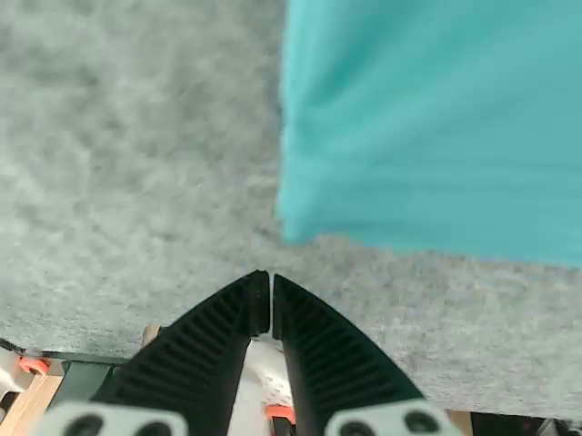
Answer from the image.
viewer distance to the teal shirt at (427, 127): 9 cm
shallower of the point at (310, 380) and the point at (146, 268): The point at (310, 380)
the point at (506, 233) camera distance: 11 cm
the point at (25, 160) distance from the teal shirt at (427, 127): 15 cm
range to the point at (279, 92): 12 cm
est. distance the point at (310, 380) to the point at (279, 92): 8 cm
